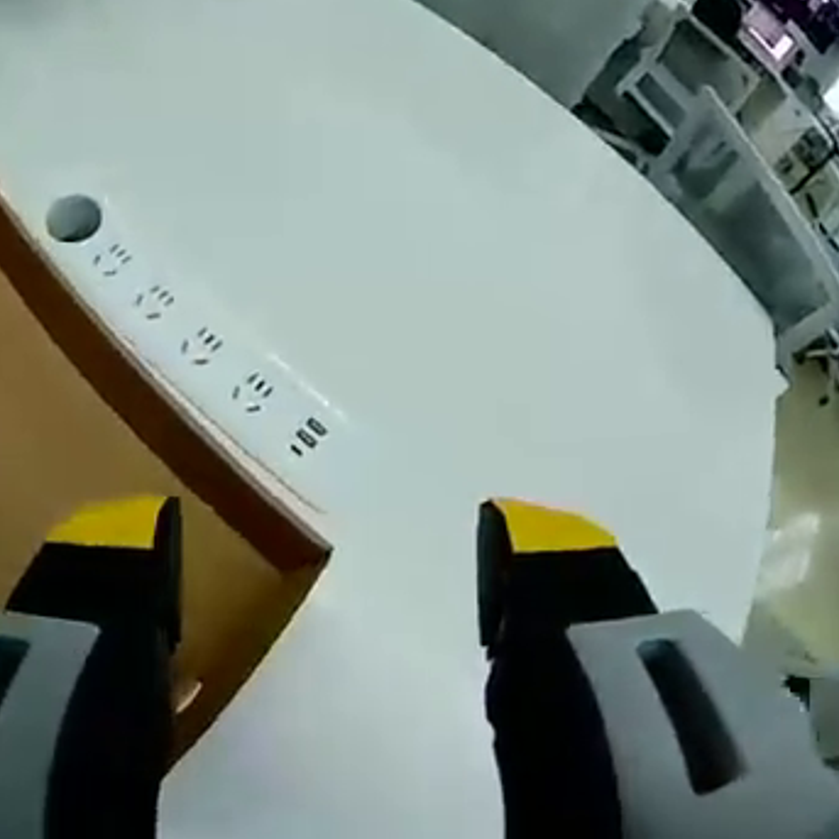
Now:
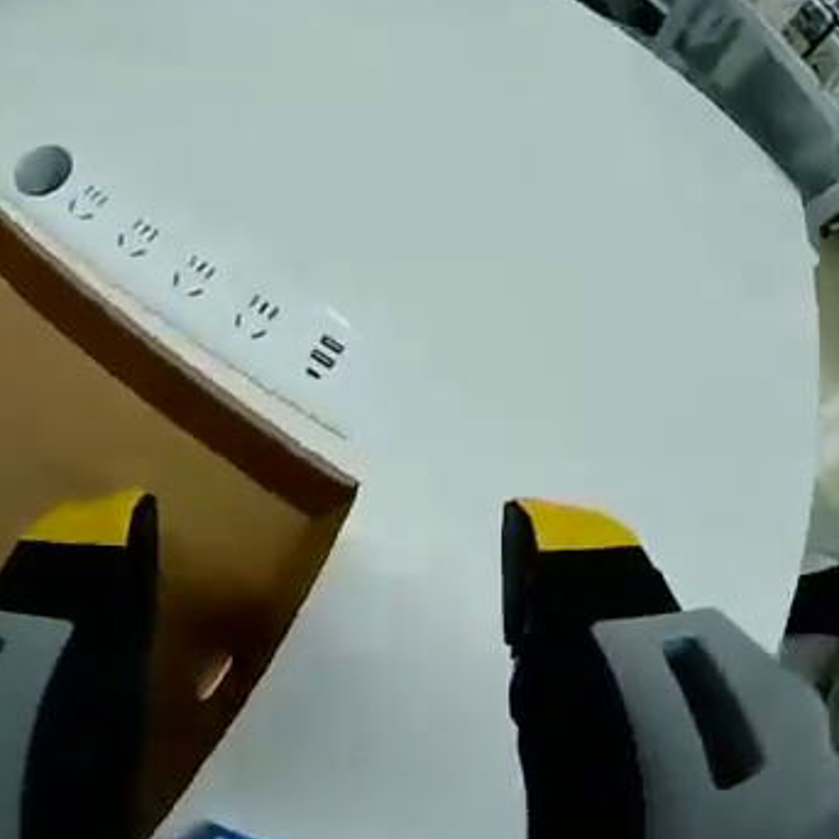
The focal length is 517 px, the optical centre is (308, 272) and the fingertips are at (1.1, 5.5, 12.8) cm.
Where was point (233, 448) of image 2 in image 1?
[221, 498]
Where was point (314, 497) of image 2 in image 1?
[288, 556]
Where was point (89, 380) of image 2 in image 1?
[96, 417]
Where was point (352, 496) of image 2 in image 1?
[325, 560]
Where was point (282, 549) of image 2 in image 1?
[252, 598]
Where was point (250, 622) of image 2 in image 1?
[217, 660]
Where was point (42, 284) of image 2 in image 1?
[65, 321]
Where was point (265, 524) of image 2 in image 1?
[240, 571]
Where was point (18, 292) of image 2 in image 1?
[41, 323]
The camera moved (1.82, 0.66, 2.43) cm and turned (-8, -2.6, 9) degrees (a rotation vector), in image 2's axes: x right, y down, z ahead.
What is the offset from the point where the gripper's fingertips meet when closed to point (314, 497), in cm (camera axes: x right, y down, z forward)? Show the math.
Match in image 1: (288, 556)
Lens distortion: too large to triangulate
Estimated depth ≈ 17.3 cm
Right of the camera ≈ 0.2 cm
Down from the camera ≈ 8.1 cm
From the fingertips = (right, down, depth) − fingertips = (0.2, 8.1, 17.3) − (1.1, 5.5, 12.8) = (-0.9, 2.6, 4.5) cm
Would the fingertips close on that exact spot? no
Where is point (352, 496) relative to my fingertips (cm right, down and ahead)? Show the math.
Match in image 1: (325, 560)
Lens distortion: too large to triangulate
Estimated depth ≈ 16.3 cm
Right of the camera ≈ 1.5 cm
Down from the camera ≈ 7.6 cm
From the fingertips = (right, down, depth) − fingertips = (1.5, 7.6, 16.3) − (1.1, 5.5, 12.8) = (0.4, 2.1, 3.5) cm
Would the fingertips close on that exact spot? no
